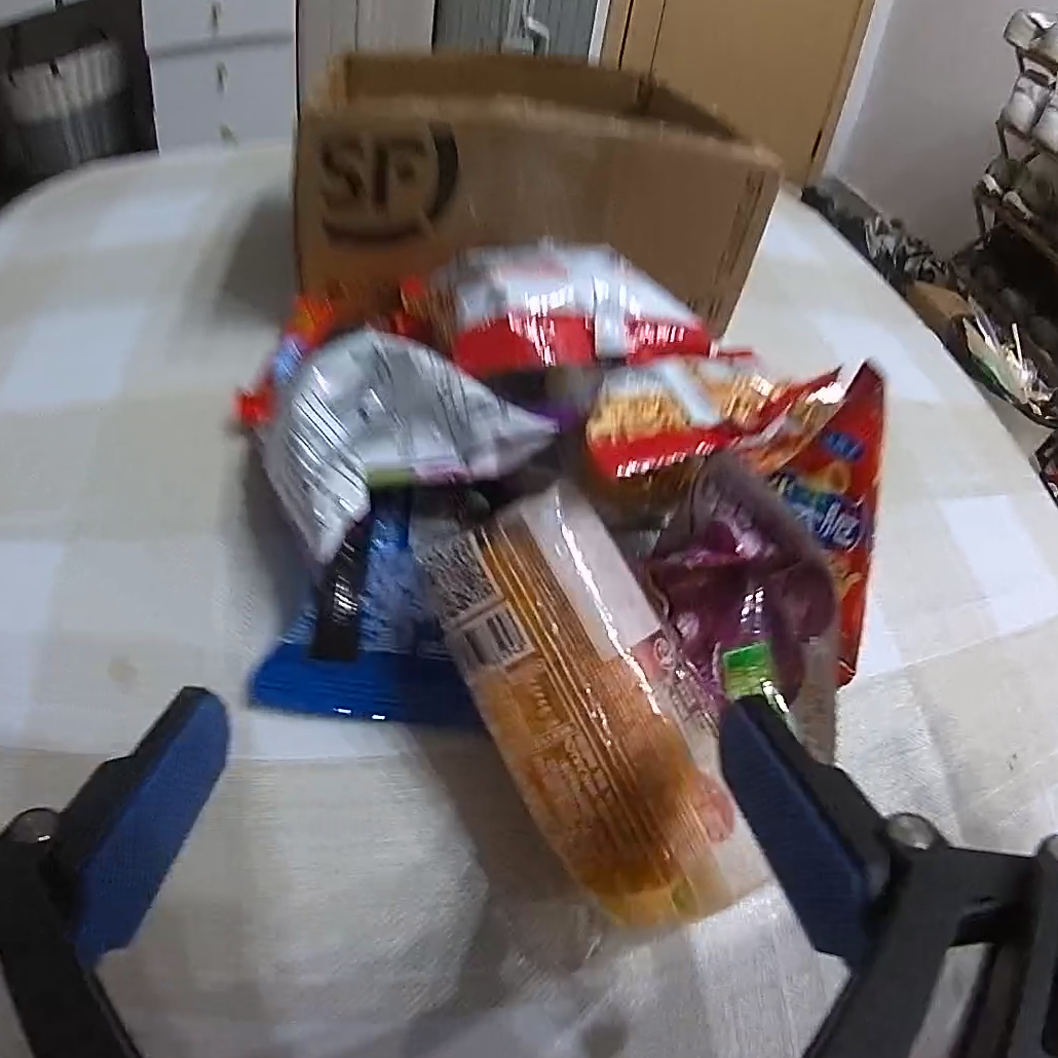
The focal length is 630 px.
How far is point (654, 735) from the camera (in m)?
0.128
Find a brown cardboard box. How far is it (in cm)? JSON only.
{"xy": [423, 158], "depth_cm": 24.3}
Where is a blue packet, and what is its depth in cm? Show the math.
Location: (366, 650)
Edges: (365, 718), (386, 492)
Apparent size = √((386 − 365)² + (718 − 492)²) = 227 px
Real size ≈ 6.7 cm
Depth = focal length × real size ÷ apparent size = 630 × 6.7 ÷ 227 = 18.6 cm
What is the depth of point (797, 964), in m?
0.133
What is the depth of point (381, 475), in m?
0.174
